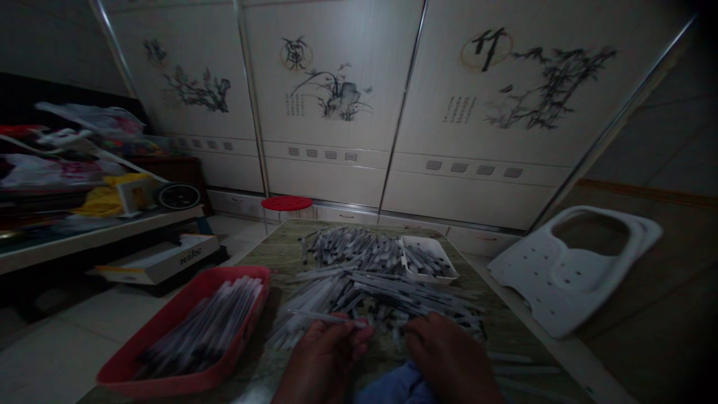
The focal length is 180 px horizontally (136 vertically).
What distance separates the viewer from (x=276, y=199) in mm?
1303

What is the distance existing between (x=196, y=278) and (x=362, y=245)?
39.5cm

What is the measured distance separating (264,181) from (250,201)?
0.291 metres

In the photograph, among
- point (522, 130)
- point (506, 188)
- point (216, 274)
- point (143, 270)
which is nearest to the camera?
point (216, 274)

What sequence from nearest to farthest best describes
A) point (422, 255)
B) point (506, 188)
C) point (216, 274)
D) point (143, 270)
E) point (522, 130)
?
point (216, 274)
point (422, 255)
point (143, 270)
point (522, 130)
point (506, 188)

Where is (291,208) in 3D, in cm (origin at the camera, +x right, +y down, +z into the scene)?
(-47.4, 1.5, 122.9)

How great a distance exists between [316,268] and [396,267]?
0.219 m

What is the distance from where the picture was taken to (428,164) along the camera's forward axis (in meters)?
1.144

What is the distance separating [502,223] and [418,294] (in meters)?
1.183

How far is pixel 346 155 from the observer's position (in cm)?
125.5

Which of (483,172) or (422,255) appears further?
(483,172)

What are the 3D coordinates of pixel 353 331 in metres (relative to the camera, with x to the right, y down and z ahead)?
(-0.010, 0.242, 0.262)

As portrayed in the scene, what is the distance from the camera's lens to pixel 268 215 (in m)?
1.571

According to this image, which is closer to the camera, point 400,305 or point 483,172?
point 400,305

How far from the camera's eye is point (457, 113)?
950 mm

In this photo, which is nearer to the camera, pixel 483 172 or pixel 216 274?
pixel 216 274

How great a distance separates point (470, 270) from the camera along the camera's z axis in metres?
0.538

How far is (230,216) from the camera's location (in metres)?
1.854

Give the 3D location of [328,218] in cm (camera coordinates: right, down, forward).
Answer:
(-26.8, 12.3, 150.8)

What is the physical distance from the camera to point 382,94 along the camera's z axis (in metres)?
1.017

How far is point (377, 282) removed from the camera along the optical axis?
1.407 feet

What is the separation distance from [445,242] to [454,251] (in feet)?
0.238

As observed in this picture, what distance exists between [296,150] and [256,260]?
1.135 meters
